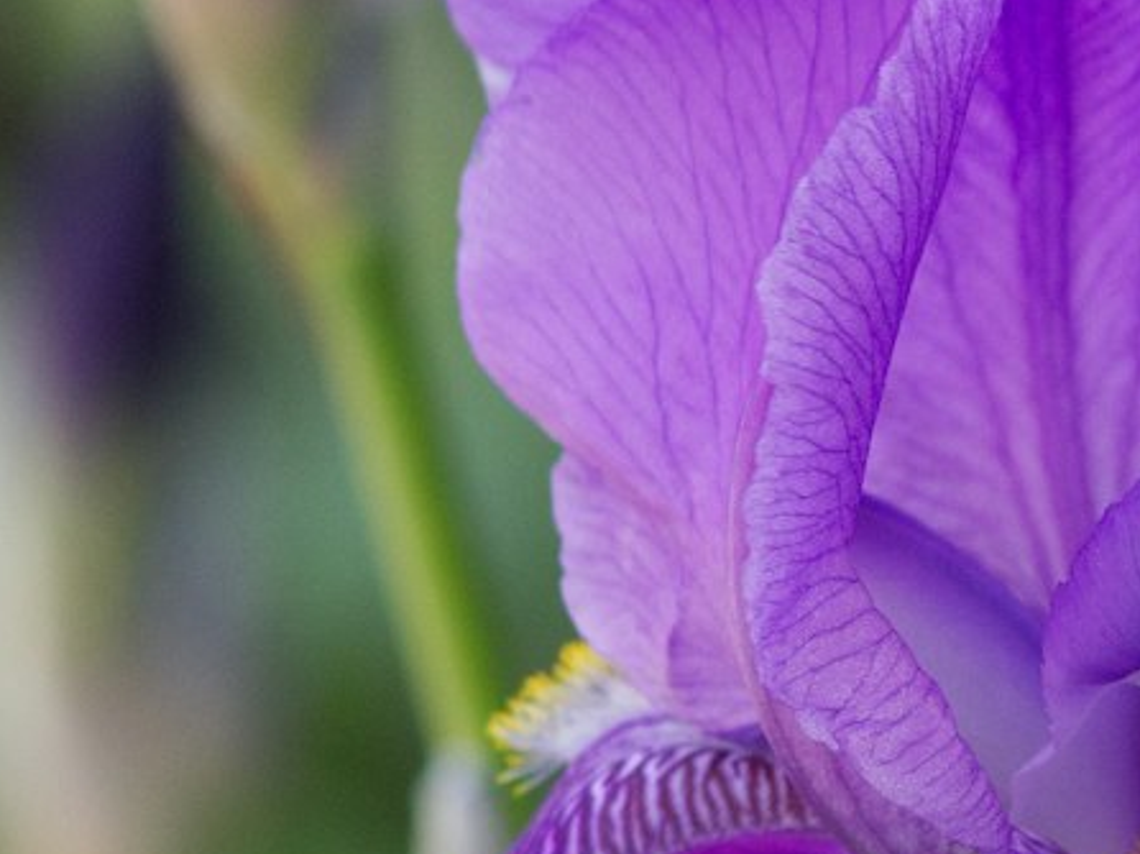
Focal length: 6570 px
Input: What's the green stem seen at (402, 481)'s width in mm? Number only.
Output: 5
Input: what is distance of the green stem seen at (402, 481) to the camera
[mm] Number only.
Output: 358
